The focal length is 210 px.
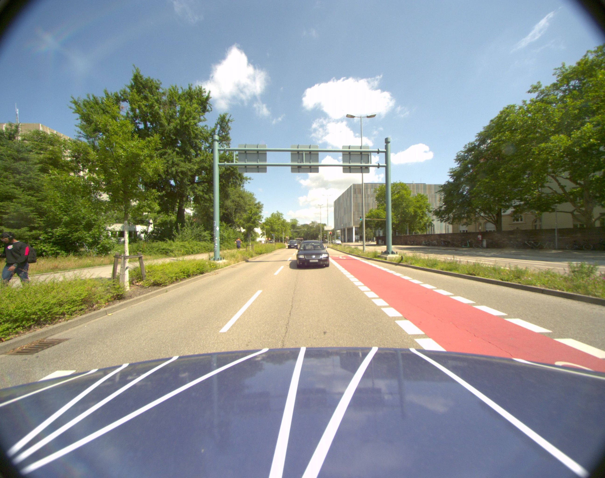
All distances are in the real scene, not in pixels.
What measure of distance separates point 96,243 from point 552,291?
2116cm

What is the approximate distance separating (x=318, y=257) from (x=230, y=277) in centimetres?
431

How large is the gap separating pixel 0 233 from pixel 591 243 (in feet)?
145

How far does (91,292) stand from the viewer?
5094 millimetres

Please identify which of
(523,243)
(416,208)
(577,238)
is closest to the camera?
(577,238)

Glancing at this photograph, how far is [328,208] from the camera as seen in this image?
51.4 m

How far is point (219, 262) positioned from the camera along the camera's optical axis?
12.7 meters

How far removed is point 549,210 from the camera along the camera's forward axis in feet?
86.5

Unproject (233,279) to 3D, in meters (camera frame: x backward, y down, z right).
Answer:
(-9.33, 1.65, -3.10)

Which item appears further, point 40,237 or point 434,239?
point 434,239

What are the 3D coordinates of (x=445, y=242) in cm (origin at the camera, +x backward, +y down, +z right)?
(-3481, 22, 2329)

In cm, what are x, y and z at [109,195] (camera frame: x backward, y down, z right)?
(-594, -129, -544)

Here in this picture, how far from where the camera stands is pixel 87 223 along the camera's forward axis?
43.0ft

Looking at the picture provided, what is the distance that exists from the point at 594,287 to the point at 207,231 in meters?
26.2

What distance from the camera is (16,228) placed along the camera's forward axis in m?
12.0

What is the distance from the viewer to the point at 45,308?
3930 mm

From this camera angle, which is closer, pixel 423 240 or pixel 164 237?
pixel 164 237

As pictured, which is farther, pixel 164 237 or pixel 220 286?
pixel 164 237

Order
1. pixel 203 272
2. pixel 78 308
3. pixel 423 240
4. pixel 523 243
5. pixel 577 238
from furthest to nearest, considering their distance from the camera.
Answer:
pixel 423 240
pixel 523 243
pixel 577 238
pixel 203 272
pixel 78 308

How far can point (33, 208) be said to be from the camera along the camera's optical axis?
12076 mm

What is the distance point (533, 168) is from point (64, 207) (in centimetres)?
3470

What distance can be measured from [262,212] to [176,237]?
25.8 m

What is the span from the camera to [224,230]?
1140 inches
